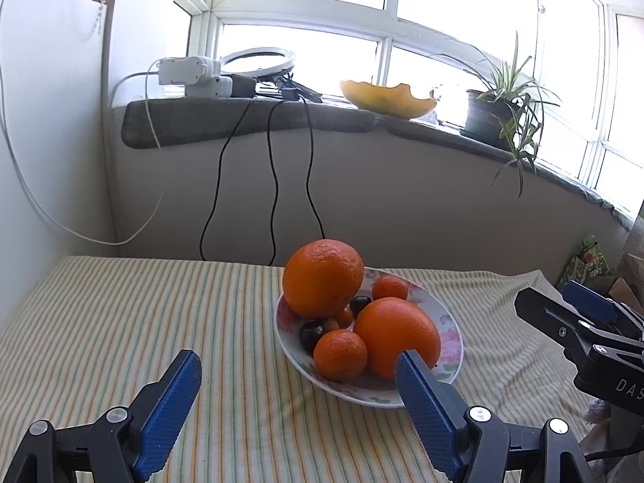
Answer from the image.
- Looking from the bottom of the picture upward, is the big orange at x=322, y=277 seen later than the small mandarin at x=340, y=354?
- yes
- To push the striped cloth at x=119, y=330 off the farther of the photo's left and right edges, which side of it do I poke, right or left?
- left
